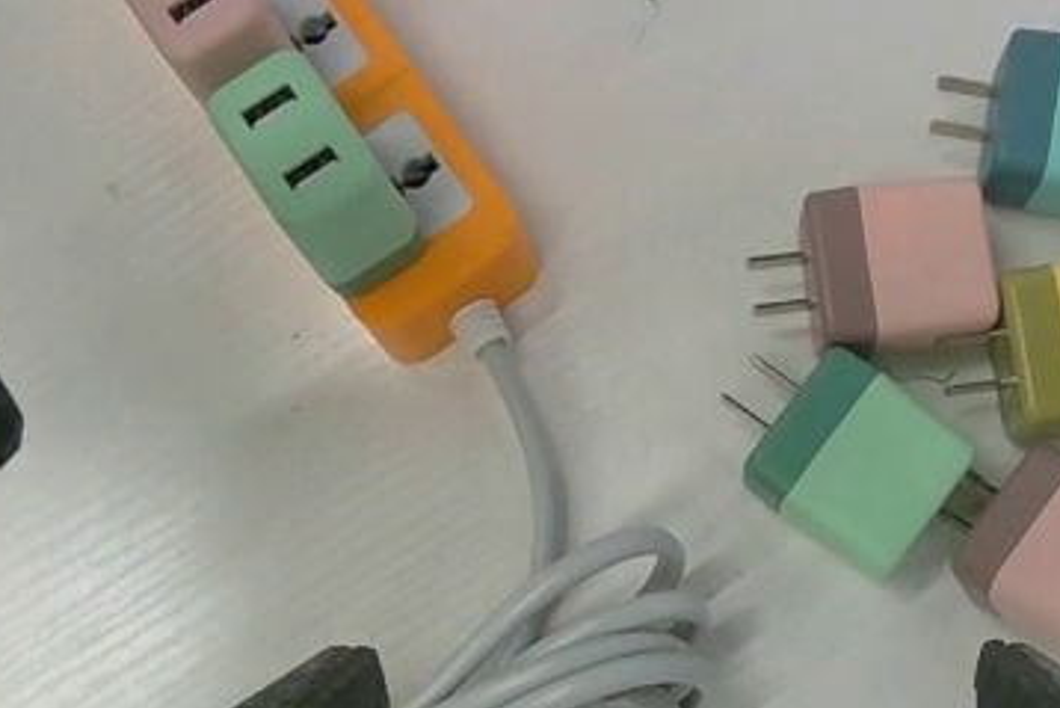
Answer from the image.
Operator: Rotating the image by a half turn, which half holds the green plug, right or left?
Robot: Right
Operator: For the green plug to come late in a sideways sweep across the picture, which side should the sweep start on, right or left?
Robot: Right
